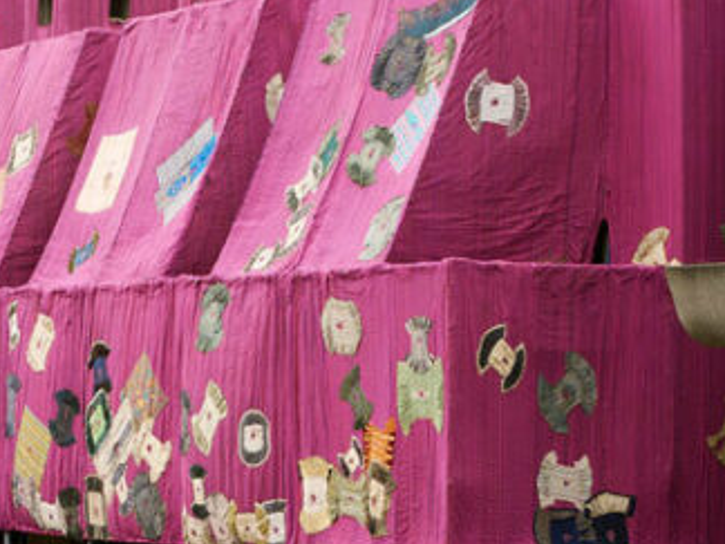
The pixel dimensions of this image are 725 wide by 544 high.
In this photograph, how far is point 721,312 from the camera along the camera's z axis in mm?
43338

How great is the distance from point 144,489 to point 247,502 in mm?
4645

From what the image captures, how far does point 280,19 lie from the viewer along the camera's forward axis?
60.5m

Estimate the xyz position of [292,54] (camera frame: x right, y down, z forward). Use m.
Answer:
(-1.69, -5.20, 60.63)

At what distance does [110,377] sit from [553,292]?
13.3 m

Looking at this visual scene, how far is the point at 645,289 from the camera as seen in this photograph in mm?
53341

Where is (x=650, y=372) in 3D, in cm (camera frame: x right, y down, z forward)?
(598, 209, 5314)

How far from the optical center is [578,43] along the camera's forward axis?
5475 cm

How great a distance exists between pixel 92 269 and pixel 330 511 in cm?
1270

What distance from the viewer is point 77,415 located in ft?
204

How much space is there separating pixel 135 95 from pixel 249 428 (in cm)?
1331

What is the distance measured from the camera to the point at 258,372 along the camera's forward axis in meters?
55.0

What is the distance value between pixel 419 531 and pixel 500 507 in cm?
169

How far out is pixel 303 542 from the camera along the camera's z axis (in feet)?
175

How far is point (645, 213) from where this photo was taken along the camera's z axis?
54.3 meters

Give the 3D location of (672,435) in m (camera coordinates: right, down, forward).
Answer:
(6.43, 3.39, 53.09)

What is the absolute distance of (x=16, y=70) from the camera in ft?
233

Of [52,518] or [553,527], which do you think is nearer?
[553,527]

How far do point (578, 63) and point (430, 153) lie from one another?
4.16m

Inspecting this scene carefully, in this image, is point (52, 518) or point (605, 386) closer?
point (605, 386)
